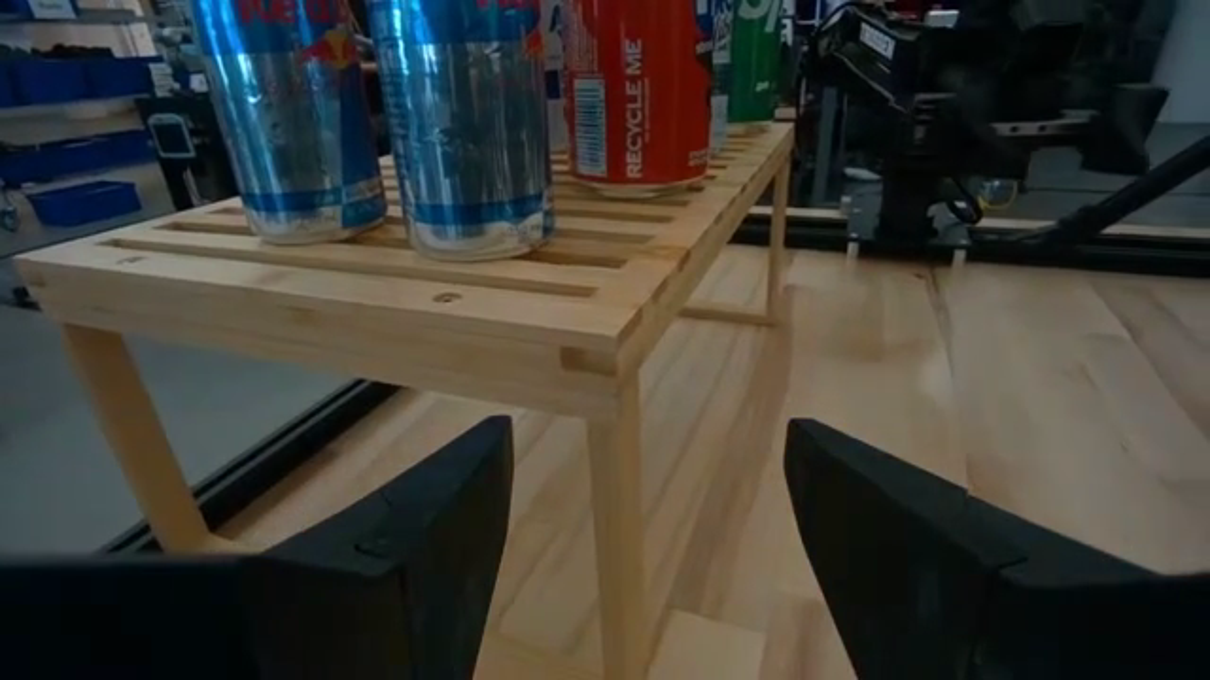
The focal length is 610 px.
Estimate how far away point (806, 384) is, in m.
0.445
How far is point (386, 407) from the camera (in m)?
0.442
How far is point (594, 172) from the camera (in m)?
0.266
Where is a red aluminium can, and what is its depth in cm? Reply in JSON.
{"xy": [636, 40], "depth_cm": 23.7}
